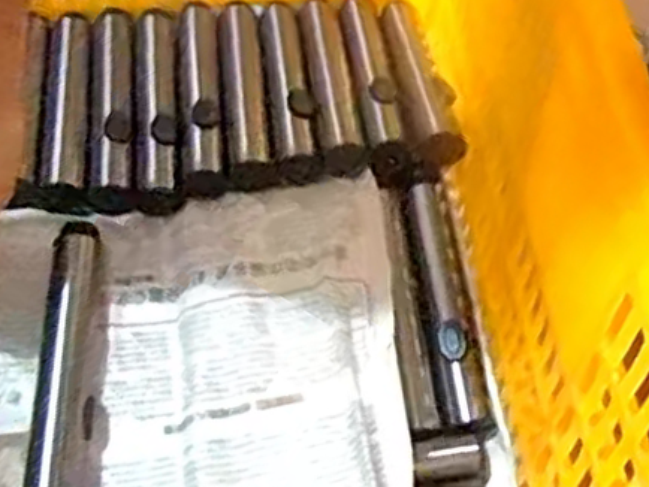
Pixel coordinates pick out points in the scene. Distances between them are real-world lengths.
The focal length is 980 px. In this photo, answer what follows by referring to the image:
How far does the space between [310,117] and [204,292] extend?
12.4cm

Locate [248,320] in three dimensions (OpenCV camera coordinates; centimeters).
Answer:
(-3.9, 4.0, 51.8)

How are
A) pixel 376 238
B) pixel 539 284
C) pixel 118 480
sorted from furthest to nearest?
pixel 376 238
pixel 118 480
pixel 539 284

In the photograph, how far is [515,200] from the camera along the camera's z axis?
47.1 centimetres

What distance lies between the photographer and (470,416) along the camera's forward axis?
50.7cm

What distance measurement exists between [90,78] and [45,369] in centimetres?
19.1

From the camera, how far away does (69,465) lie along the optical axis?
1.570ft

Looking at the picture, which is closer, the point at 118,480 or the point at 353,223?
the point at 118,480

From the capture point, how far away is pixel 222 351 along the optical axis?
20.14 inches

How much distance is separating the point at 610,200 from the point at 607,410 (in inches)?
3.05

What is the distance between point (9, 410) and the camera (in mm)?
500

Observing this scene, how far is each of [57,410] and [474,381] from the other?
0.210 meters

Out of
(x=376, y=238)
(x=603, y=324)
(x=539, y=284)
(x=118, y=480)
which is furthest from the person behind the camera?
(x=376, y=238)

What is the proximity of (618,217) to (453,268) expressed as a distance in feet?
0.672

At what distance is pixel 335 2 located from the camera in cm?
64.8

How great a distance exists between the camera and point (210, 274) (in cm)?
53.0

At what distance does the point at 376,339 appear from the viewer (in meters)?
0.503

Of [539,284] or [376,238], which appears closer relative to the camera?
[539,284]

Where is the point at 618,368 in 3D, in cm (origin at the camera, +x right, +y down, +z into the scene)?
(10.4, 4.4, 34.5)

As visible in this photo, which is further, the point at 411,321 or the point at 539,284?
the point at 411,321

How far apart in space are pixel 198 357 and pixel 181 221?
0.085 metres

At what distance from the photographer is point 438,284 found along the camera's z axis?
1.773 ft

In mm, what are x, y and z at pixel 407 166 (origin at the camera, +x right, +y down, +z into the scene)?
(48, -44, 560)
